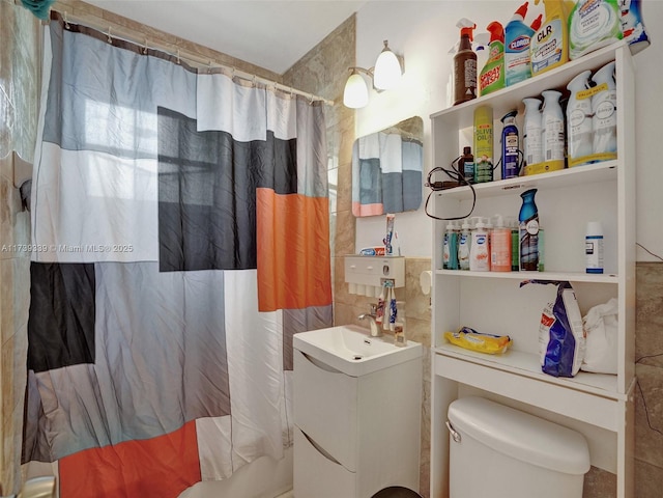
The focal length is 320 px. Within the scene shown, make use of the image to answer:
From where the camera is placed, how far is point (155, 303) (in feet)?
4.59

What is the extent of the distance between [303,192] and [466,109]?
0.96m

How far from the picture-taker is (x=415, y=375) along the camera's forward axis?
136 cm

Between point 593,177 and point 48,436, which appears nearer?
point 593,177

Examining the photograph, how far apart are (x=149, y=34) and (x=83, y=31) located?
27.9 inches

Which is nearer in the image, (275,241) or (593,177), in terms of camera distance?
(593,177)

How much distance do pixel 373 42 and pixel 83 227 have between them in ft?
5.29

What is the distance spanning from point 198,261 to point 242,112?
2.59ft

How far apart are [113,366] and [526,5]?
1966mm

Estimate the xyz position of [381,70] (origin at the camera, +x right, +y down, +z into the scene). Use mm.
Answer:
(232, -825, 1466)

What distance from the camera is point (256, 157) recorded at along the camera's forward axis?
165cm

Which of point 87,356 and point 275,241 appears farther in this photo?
point 275,241

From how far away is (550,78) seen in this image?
0.85m

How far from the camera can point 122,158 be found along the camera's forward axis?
1340 mm

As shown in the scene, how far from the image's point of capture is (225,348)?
1.54m

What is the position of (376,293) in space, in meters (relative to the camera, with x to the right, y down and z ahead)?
(0.22, 0.21, 1.54)

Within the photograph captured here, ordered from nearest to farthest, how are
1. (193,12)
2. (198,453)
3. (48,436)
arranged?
(48,436)
(198,453)
(193,12)

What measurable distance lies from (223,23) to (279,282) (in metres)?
1.51

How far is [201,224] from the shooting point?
1.51 metres

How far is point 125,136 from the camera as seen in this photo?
1.35 metres

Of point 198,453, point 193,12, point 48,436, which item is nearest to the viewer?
point 48,436

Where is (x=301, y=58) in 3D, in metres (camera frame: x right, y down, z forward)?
(-0.20, -1.29, 2.15)

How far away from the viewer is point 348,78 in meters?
1.69
